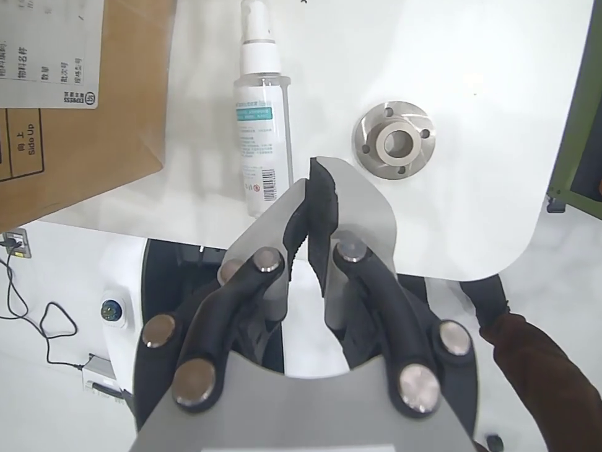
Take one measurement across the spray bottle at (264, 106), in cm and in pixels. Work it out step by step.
Real size ≈ 3.4 cm
Edges: (235, 108), (288, 106)
Apparent size = √((288 - 235)² + (108 - 106)²) = 53 px
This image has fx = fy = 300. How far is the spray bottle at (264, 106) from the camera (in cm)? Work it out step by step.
Distance = focal length · real size / apparent size = 300 · 3.4 / 53 = 19.2 cm
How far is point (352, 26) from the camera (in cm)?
20.1
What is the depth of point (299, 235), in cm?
11.2
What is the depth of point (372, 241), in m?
0.095
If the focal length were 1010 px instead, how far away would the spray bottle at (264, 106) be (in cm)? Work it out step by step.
Distance = focal length · real size / apparent size = 1010 · 3.4 / 53 = 64.8 cm
